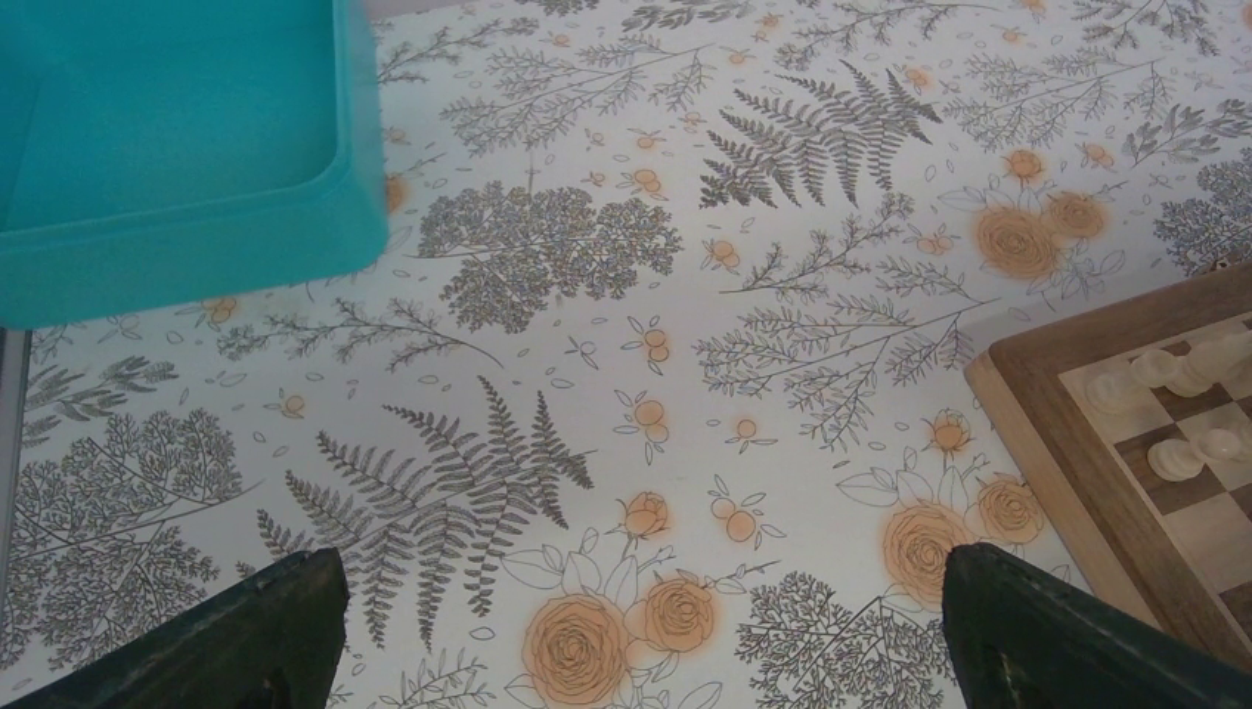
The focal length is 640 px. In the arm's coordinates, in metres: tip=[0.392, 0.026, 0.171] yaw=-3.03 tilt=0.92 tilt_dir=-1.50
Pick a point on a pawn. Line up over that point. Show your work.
Pawn: at (1175, 457)
Spot straight below the gripper: (626, 644)
Gap right in the image: about 0.209 m
Gap up in the image: about 0.061 m
Image right, in the arm's axes = (cos(yaw), sin(yaw)) = (cos(-3.03), sin(-3.03)) = (-0.994, -0.111)
Image up, in the arm's axes = (-sin(yaw), cos(yaw)) = (0.111, -0.994)
Move = gap right * image right + gap up * image up = 0.209 * (-0.994, -0.111) + 0.061 * (0.111, -0.994) = (-0.201, -0.084) m
New position = tip + move = (0.392, 0.026) + (-0.201, -0.084) = (0.191, -0.058) m
Distance to move = sqrt((-0.201)^2 + (-0.084)^2) = 0.218 m
Lined up before moving (within 0.02 m)? 0.218 >= 0.02, so no
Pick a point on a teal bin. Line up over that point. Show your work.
Teal bin: at (194, 132)
Spot straight below the gripper: (626, 644)
Gap right in the image: about -0.232 m
Gap up in the image: about 0.252 m
Image right, in the arm's axes = (cos(yaw), sin(yaw)) = (cos(-3.03), sin(-3.03)) = (-0.994, -0.111)
Image up, in the arm's axes = (-sin(yaw), cos(yaw)) = (0.111, -0.994)
Move = gap right * image right + gap up * image up = -0.232 * (-0.994, -0.111) + 0.252 * (0.111, -0.994) = (0.259, -0.225) m
New position = tip + move = (0.392, 0.026) + (0.259, -0.225) = (0.651, -0.199) m
Distance to move = sqrt(0.259^2 + (-0.225)^2) = 0.343 m
Lined up before moving (within 0.02 m)? 0.343 >= 0.02, so no
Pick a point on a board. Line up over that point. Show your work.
Board: at (1153, 532)
Spot straight below the gripper: (626, 644)
Gap right in the image: about 0.197 m
Gap up in the image: about 0.035 m
Image right, in the arm's axes = (cos(yaw), sin(yaw)) = (cos(-3.03), sin(-3.03)) = (-0.994, -0.111)
Image up, in the arm's axes = (-sin(yaw), cos(yaw)) = (0.111, -0.994)
Move = gap right * image right + gap up * image up = 0.197 * (-0.994, -0.111) + 0.035 * (0.111, -0.994) = (-0.192, -0.057) m
New position = tip + move = (0.392, 0.026) + (-0.192, -0.057) = (0.200, -0.031) m
Distance to move = sqrt((-0.192)^2 + (-0.057)^2) = 0.200 m
Lined up before moving (within 0.02 m)? 0.200 >= 0.02, so no
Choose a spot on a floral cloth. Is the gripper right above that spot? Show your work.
Floral cloth: at (614, 421)
Spot straight below the gripper: (626, 644)
Gap right in the image: about -0.004 m
Gap up in the image: about 0.089 m
Image right, in the arm's axes = (cos(yaw), sin(yaw)) = (cos(-3.03), sin(-3.03)) = (-0.994, -0.111)
Image up, in the arm's axes = (-sin(yaw), cos(yaw)) = (0.111, -0.994)
Move = gap right * image right + gap up * image up = -0.004 * (-0.994, -0.111) + 0.089 * (0.111, -0.994) = (0.014, -0.088) m
New position = tip + move = (0.392, 0.026) + (0.014, -0.088) = (0.406, -0.062) m
Distance to move = sqrt(0.014^2 + (-0.088)^2) = 0.089 m
Lined up (within 0.02 m)? 0.089 >= 0.02, so no
